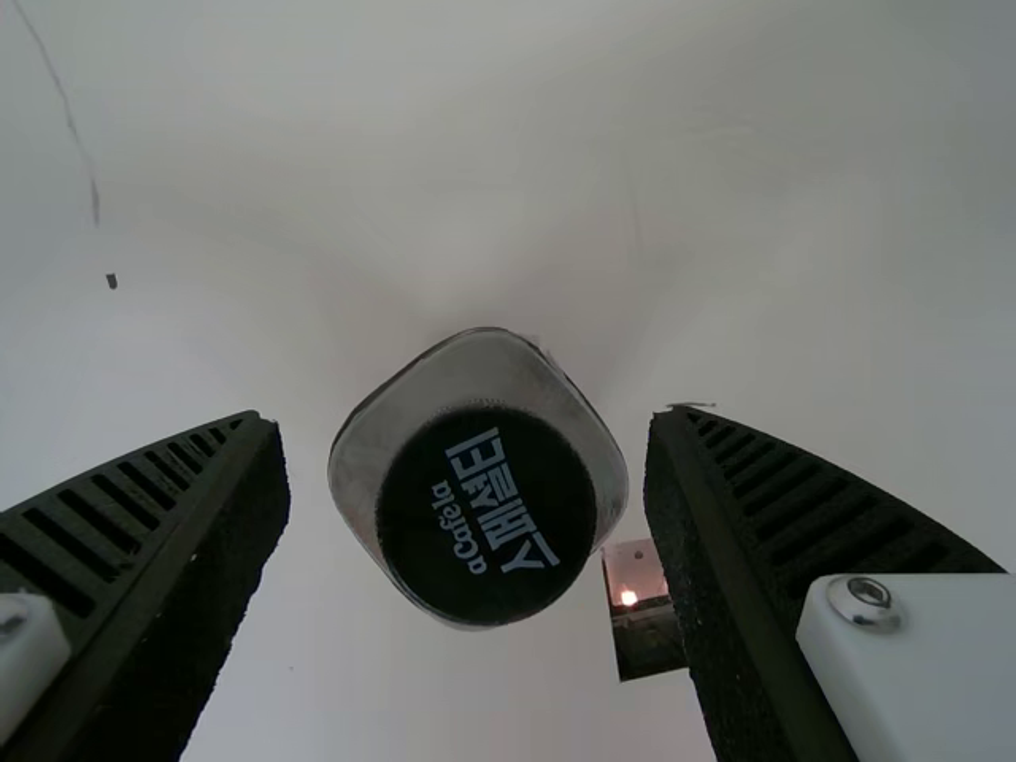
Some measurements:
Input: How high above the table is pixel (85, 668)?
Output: 20.5cm
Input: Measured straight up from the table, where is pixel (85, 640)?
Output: 20.2cm
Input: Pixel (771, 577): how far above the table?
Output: 19.7cm
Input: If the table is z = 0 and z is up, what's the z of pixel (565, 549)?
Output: 16.6cm
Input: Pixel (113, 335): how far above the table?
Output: 0.0cm
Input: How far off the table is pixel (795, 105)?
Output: 0.0cm
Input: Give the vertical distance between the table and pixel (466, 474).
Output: 16.7cm
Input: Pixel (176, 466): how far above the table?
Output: 17.0cm
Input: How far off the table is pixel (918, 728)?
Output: 22.0cm
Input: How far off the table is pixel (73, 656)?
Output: 20.4cm
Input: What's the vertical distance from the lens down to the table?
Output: 27.2cm
